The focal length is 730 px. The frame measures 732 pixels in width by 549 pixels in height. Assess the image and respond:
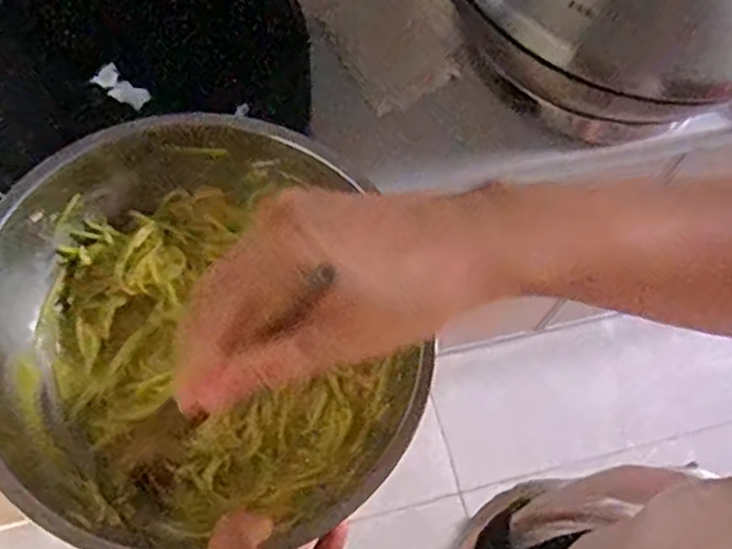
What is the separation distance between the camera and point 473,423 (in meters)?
1.305

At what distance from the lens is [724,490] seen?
0.910ft

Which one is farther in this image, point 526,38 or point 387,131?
point 387,131

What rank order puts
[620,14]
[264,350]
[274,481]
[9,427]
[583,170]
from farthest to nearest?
[583,170] → [620,14] → [274,481] → [9,427] → [264,350]

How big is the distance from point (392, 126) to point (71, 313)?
0.358 m

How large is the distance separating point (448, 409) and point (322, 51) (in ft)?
2.641

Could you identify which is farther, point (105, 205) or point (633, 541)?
point (105, 205)

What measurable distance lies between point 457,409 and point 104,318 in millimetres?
960

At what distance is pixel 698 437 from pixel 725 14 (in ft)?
3.084

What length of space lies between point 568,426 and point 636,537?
3.459 ft

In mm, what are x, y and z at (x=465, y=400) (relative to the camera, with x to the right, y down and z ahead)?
(177, 225, 1311)

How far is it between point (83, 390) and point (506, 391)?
1001mm

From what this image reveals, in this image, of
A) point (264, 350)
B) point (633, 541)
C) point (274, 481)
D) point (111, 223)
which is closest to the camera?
point (264, 350)

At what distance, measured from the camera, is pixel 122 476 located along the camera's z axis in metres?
0.401

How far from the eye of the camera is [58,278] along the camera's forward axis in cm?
42.1

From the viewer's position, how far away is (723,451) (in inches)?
50.38

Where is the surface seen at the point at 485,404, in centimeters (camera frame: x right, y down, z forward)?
(21.4, 23.2, 131.3)

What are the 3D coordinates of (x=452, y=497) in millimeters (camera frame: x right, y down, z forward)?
(154, 398, 1303)

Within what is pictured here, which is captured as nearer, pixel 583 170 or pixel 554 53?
pixel 554 53

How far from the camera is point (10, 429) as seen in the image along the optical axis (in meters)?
0.360

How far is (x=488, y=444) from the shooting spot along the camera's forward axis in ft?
4.284

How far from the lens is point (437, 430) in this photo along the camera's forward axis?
1313 mm

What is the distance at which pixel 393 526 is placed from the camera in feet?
4.127
